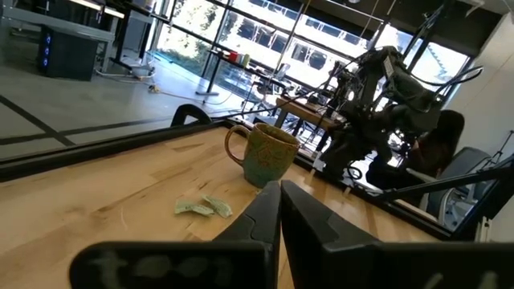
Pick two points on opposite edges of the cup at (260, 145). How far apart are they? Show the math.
True span ~ 12.4 cm
Edge pixels: (244, 175), (272, 126)
Span in the image = sqrt((272 - 244)**2 + (175 - 126)**2) = 56 px
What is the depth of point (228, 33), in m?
4.414
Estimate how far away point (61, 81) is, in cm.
297.3
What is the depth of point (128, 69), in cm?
421.6
